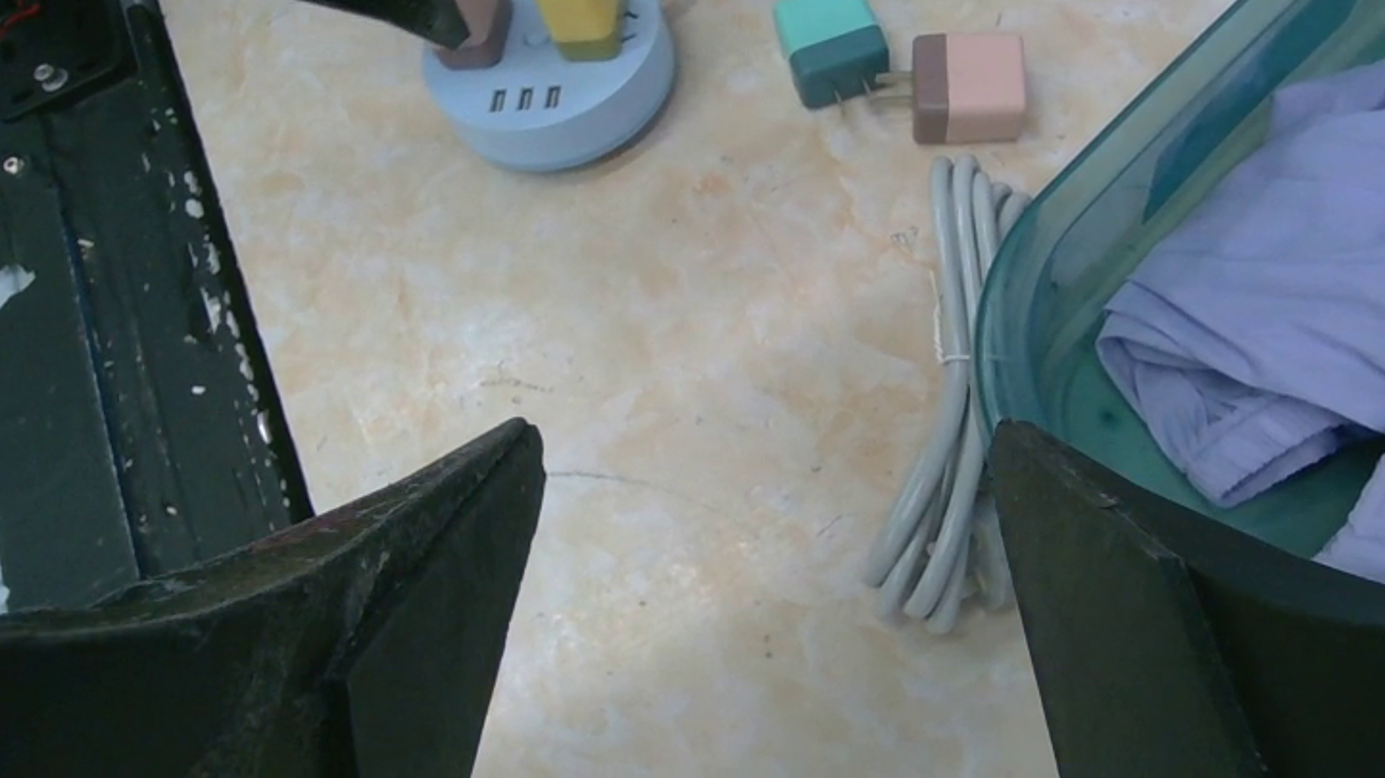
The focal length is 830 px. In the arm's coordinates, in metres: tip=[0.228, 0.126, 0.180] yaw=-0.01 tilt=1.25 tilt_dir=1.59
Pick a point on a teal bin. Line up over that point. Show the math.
Teal bin: at (1168, 125)
Going straight down, the gripper lands at: (823, 550)
Gap right in the image ~ 0.117 m
Gap up in the image ~ 0.120 m
Image right, in the arm's axes = (cos(yaw), sin(yaw)) = (cos(-0.01), sin(-0.01)) = (1.000, -0.010)
Image up, in the arm's axes = (-sin(yaw), cos(yaw)) = (0.010, 1.000)
Move = gap right * image right + gap up * image up = 0.117 * (1.000, -0.010) + 0.120 * (0.010, 1.000) = (0.118, 0.119) m
Target = tip + move = (0.228, 0.126) + (0.118, 0.119) = (0.346, 0.245) m
Length of the move = sqrt(0.118**2 + 0.119**2) = 0.168 m
Lined up to begin with (within 0.02 m)? 0.168 >= 0.02, so no
